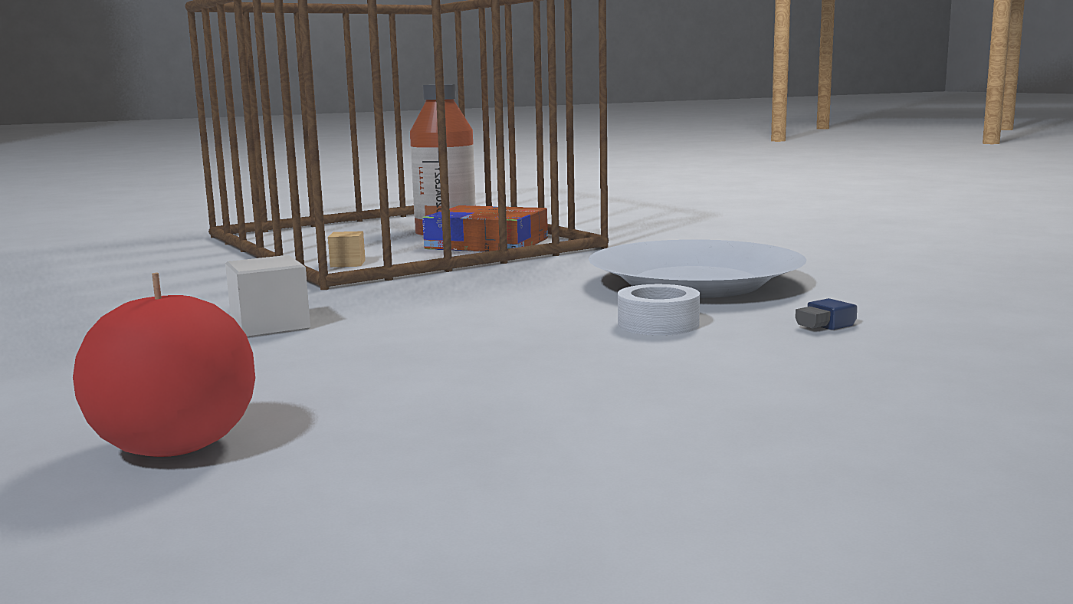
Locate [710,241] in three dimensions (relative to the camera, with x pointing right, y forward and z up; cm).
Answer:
(13.1, 73.5, 4.6)

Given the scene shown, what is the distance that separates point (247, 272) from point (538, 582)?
331 millimetres

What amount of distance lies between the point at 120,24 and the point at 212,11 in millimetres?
3093

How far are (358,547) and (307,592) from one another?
2.9 centimetres

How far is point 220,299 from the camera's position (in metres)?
0.663

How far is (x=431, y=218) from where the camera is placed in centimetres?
82.3

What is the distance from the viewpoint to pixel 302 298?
1.876 feet

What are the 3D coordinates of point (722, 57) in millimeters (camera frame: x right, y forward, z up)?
(823, 4301, 1085)

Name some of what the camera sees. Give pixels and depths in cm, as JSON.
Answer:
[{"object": "plug", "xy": [827, 314], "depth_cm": 54.4}]

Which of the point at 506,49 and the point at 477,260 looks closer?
the point at 477,260

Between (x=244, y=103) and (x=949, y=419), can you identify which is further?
(x=244, y=103)

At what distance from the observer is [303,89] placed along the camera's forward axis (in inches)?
36.95

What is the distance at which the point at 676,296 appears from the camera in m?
0.576

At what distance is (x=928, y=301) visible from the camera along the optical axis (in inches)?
23.90

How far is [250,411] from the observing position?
0.439 meters

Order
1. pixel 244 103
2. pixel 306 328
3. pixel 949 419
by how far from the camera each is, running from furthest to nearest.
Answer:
1. pixel 244 103
2. pixel 306 328
3. pixel 949 419

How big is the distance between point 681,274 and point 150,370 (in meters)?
0.411

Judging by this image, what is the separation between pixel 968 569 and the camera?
0.287 metres
